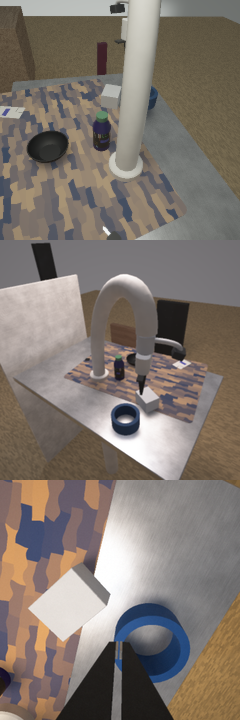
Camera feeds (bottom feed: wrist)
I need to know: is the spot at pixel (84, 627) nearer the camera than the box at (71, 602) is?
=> No
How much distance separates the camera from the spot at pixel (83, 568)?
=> Approximately 25.6 centimeters
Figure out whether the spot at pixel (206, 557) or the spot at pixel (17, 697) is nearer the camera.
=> The spot at pixel (206, 557)
